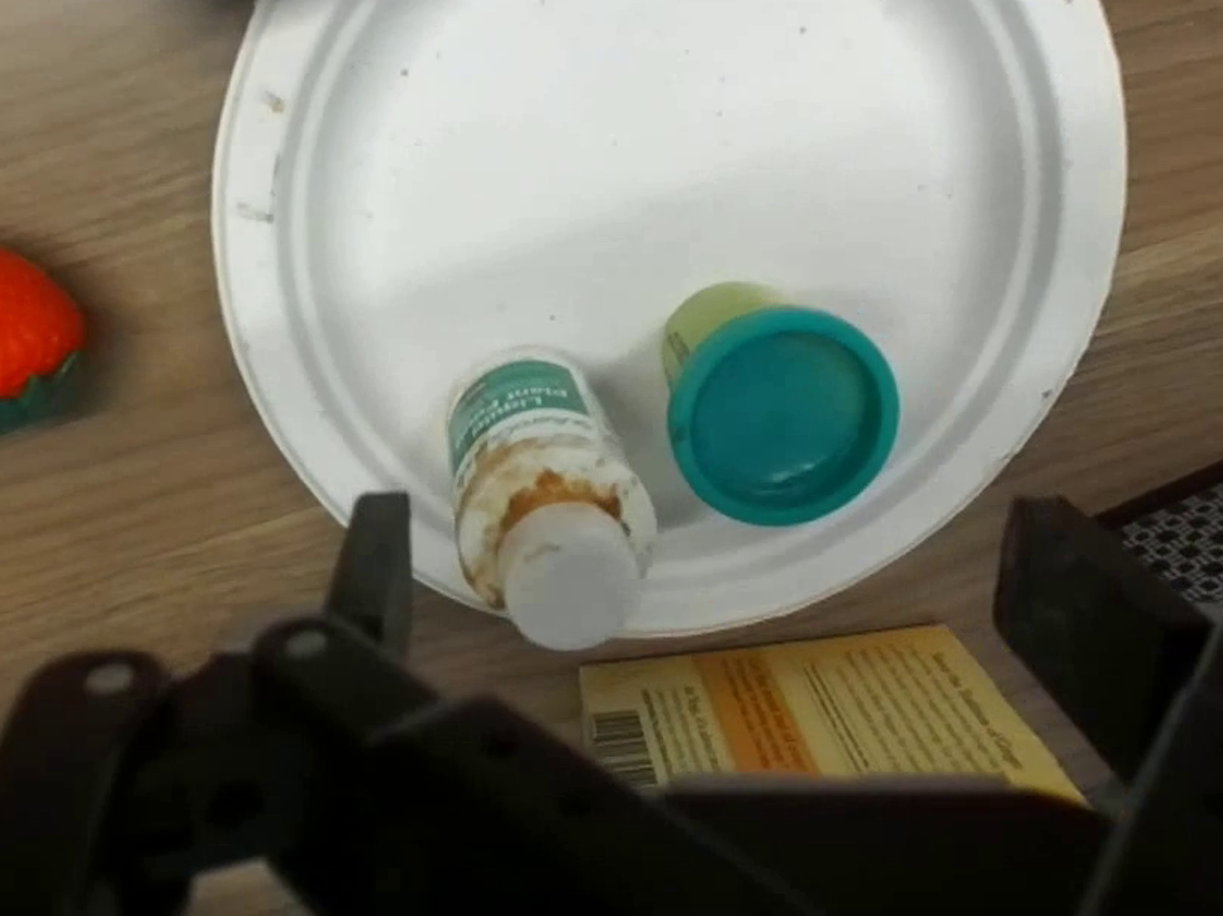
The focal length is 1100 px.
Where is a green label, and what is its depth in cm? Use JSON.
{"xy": [533, 384], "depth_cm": 26.3}
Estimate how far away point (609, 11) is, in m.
0.265
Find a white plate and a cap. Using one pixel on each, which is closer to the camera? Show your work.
White plate: at (653, 63), depth ≈ 27.0 cm
Cap: at (566, 557), depth ≈ 20.5 cm
Compare the depths: 20.5 < 27.0
Closer: cap
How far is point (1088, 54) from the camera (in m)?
0.253
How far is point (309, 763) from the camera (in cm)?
10.9
